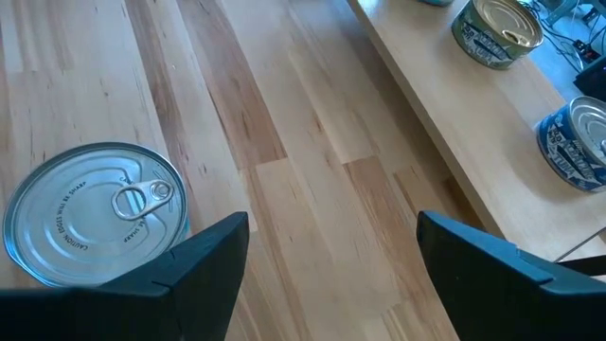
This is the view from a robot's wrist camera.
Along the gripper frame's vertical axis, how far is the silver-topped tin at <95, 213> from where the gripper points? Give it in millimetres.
The gripper should go 25 millimetres down.
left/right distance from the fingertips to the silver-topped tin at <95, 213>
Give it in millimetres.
128 millimetres left or so.
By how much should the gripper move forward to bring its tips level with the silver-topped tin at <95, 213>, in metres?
0.053 metres ahead.
